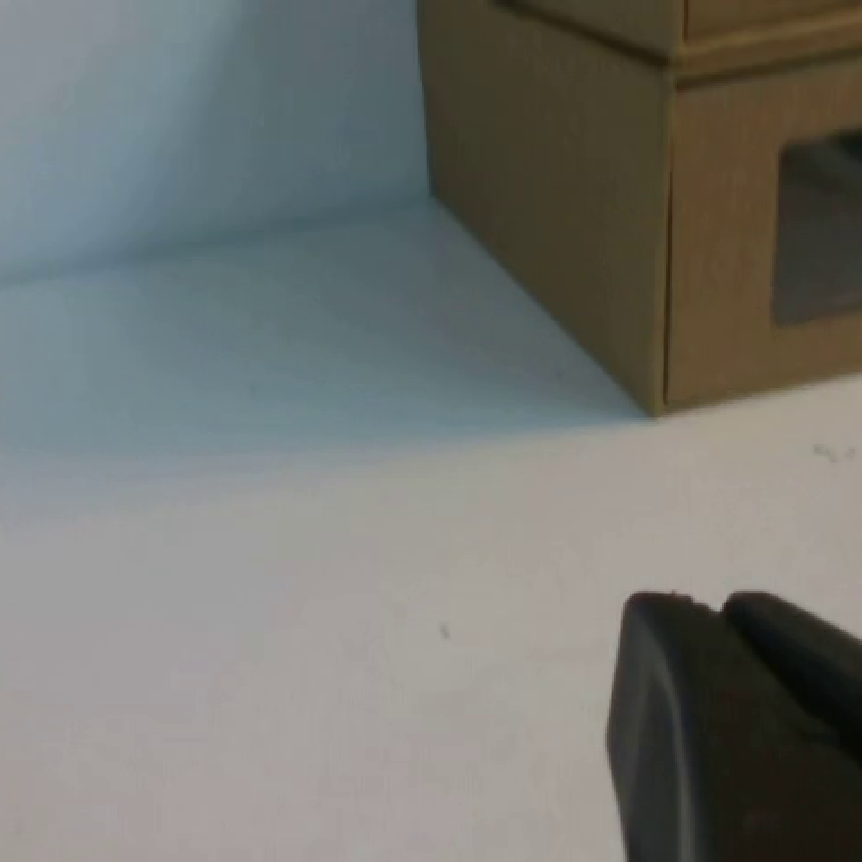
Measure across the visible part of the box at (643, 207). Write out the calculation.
True span ≈ 13.0 cm
Opposite edges: (643, 58), (643, 404)
Apparent span = 404 - 58 = 346 px
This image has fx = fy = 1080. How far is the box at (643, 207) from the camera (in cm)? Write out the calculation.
Distance = focal length * true span / apparent span = 1080 * 13.0 / 346 = 40.6 cm
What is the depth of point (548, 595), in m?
0.356
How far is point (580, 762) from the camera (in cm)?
29.9
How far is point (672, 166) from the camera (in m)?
0.378
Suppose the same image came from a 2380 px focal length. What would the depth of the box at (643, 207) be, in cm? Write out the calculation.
Distance = focal length * true span / apparent span = 2380 * 13.0 / 346 = 89.4 cm
